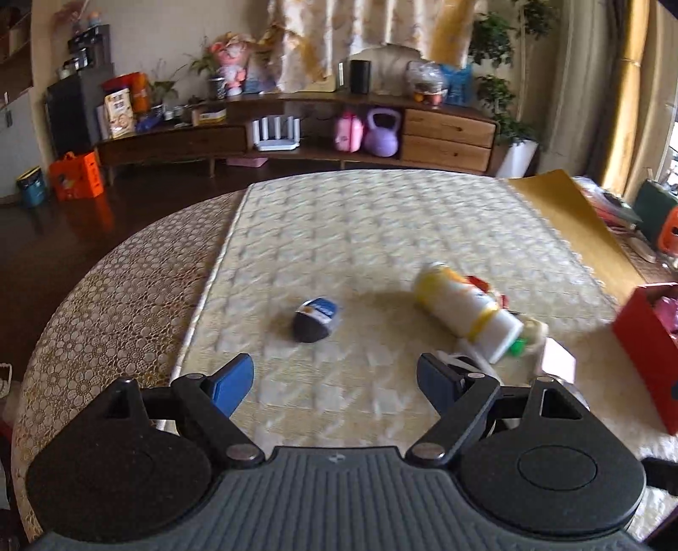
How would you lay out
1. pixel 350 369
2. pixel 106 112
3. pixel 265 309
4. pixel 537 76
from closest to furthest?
pixel 350 369
pixel 265 309
pixel 537 76
pixel 106 112

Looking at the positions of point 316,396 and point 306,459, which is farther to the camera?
point 316,396

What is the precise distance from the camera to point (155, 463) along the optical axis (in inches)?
1.98

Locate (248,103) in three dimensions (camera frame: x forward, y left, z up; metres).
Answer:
(1.508, 0.484, 0.991)

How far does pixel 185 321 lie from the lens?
288 mm

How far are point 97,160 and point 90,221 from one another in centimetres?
53.9

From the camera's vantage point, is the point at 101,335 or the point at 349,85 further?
the point at 349,85

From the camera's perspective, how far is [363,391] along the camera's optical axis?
23.7 centimetres

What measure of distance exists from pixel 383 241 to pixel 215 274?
20.8cm

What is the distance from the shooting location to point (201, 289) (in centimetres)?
32.5

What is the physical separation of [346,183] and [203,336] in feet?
1.21

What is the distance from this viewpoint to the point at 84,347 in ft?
0.82

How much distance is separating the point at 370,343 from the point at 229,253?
0.674ft

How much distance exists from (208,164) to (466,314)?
203.3 centimetres

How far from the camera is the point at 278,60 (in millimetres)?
1442

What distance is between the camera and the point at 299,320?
0.27 metres

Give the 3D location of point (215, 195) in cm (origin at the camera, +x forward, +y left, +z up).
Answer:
(155.4, 63.6, 46.2)

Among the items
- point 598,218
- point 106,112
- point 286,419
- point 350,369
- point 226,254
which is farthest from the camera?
point 106,112

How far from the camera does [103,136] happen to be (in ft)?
5.10

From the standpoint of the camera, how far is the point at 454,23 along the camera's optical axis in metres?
1.22

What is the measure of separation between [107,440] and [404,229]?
1.354ft

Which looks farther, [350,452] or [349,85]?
[349,85]

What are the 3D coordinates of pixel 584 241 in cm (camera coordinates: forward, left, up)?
(44.6, -45.7, 7.5)
